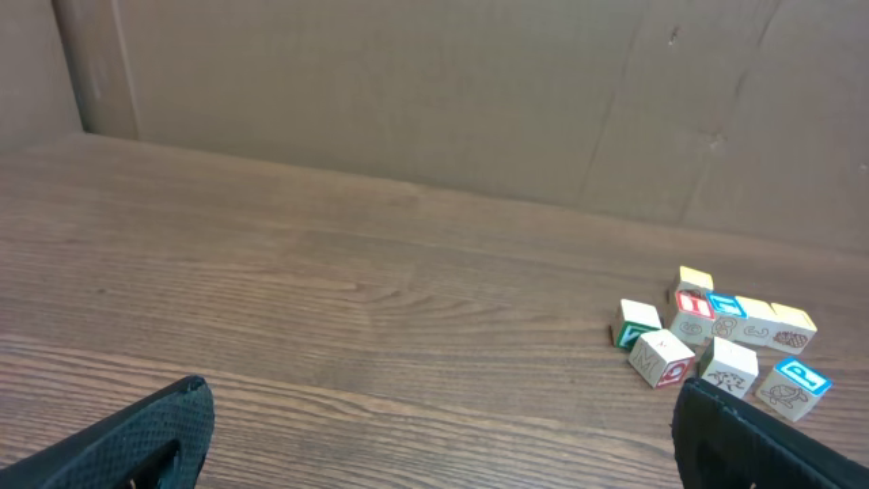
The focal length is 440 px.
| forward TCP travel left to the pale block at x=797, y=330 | 10 inches |
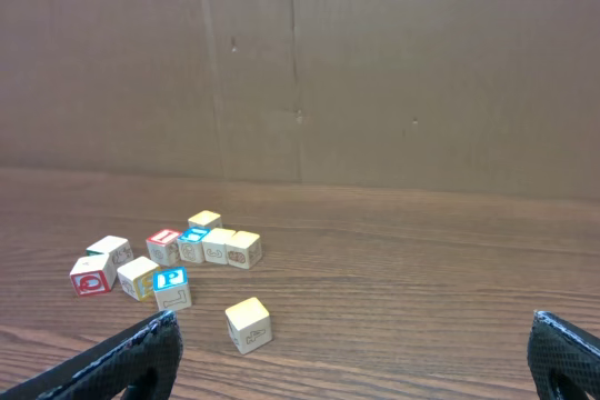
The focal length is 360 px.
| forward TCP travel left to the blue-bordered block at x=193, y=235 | 12 inches |
